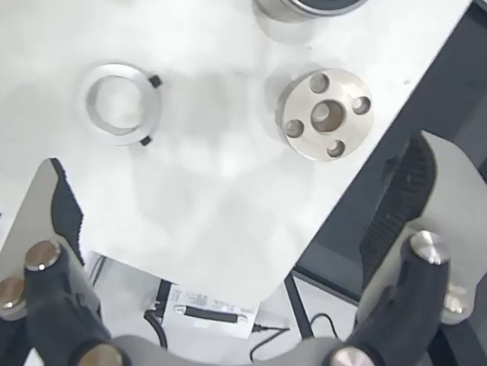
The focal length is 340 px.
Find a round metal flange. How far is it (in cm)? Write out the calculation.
Location: (325, 117)
Edge pixels: (281, 132), (370, 97)
Apparent size = √((370 − 281)² + (132 − 97)²) = 96 px
Physical size ≈ 5.8 cm
Depth = focal length × physical size ÷ apparent size = 340 × 5.8 ÷ 96 = 20.5 cm
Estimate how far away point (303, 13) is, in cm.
14.3
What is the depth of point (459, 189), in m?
0.08
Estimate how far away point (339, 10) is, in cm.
13.9
